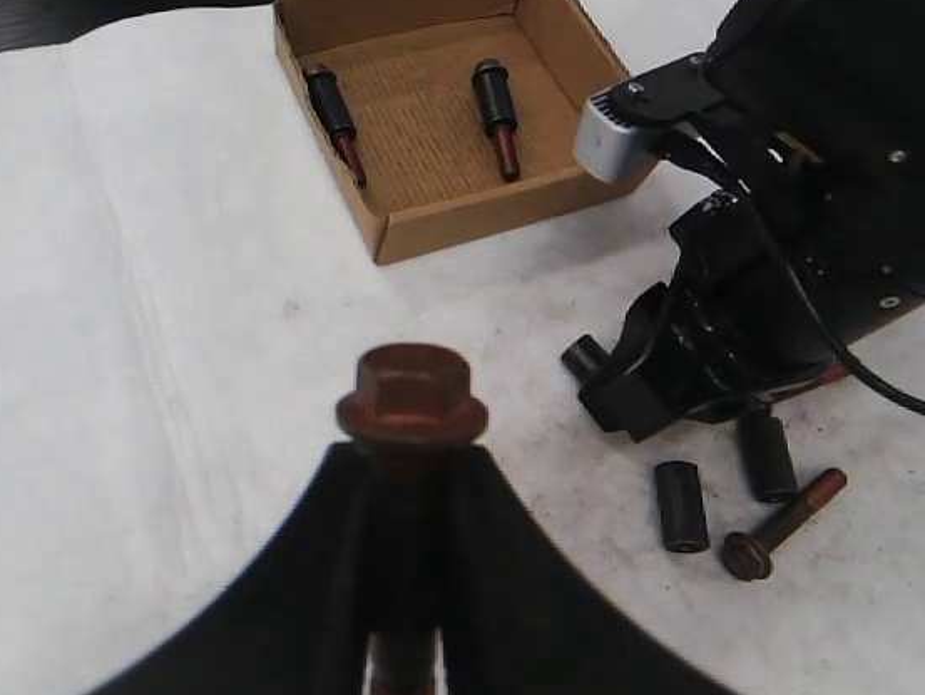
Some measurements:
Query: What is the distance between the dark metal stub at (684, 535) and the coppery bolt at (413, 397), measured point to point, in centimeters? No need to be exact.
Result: 26 centimeters
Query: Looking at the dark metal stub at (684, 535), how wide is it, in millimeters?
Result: 17 millimeters
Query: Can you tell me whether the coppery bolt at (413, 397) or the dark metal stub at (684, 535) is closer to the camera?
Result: the coppery bolt
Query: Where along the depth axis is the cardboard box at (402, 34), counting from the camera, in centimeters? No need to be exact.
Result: 48 centimeters
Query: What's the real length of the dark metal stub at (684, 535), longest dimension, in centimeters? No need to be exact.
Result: 4 centimeters
